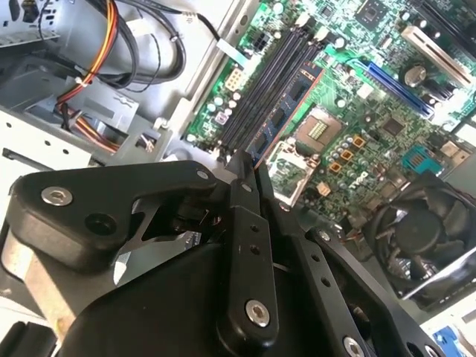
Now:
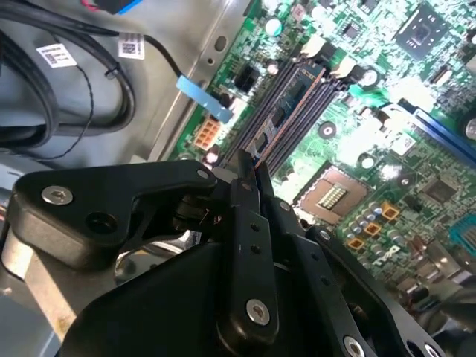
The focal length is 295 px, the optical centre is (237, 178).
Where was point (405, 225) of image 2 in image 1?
[371, 154]
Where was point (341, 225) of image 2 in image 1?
[325, 154]
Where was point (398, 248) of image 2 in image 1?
[367, 174]
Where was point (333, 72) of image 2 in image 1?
[315, 37]
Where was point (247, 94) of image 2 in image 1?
[260, 53]
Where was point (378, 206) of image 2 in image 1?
[350, 137]
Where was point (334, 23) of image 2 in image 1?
[316, 6]
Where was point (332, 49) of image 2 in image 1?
[314, 22]
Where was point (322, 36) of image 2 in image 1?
[309, 14]
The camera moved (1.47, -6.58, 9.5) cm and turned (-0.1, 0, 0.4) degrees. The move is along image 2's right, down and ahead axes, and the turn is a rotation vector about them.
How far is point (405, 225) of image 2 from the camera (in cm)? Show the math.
Same point in image 1: (371, 154)
Lens distortion: small
Without the rotation = (371, 154) rotated by (0.1, 0, -0.4) degrees = (371, 153)
Shift in y = 153 - 225 = -72 px
Pixels from centre = 153 - 178 = -25 px
Depth = (focal length * move down - pixels from centre * move ahead) / shift = (295 * (-6.58) - (-25) * 9.5) / (-72) = (-1941.1 - (-237.5)) / (-72) = -1703.6 / (-72) = 23.7 cm
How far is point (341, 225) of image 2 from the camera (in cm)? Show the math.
Same point in image 1: (325, 154)
Lens distortion: small
Without the rotation = (325, 154) rotated by (0.1, 0, -0.4) degrees = (325, 153)
Shift in y = 153 - 225 = -72 px
Pixels from centre = 153 - 178 = -25 px
Depth = (focal length * move down - pixels from centre * move ahead) / shift = (295 * (-6.58) - (-25) * 9.5) / (-72) = (-1941.1 - (-237.5)) / (-72) = -1703.6 / (-72) = 23.7 cm
